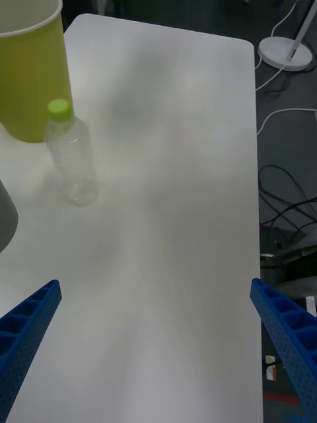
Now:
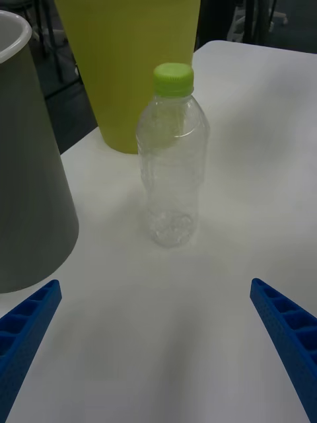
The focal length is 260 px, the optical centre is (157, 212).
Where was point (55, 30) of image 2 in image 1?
out of view
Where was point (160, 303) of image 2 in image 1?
[88, 240]
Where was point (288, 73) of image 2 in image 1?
[150, 48]
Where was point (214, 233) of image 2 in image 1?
[113, 189]
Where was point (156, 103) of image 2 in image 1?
[53, 124]
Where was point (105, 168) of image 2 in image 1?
[20, 158]
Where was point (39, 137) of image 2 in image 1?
out of view
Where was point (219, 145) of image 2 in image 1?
[105, 123]
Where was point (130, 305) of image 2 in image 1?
[69, 246]
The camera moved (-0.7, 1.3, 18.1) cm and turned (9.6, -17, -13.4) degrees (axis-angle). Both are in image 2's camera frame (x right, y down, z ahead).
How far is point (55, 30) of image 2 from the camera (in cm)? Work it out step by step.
Match in image 1: out of view, so can't triangulate
Depth: about 250.3 cm
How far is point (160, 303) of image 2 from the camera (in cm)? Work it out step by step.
Match in image 1: (88, 240)
Lens distortion: small
Without the rotation = (88, 240) rotated by (-9.6, 17, 13.4) degrees = (156, 275)
Parallax in y = 275 - 303 = -28 px
Pixels from centre = 275 - 212 = 63 px
Depth = (focal length * move down - pixels from centre * move ahead) / parallax = (260 * 1.3 - 63 * 18.1) / (-28) = (338 - 1140.3) / (-28) = -802.3 / (-28) = 28.7 cm
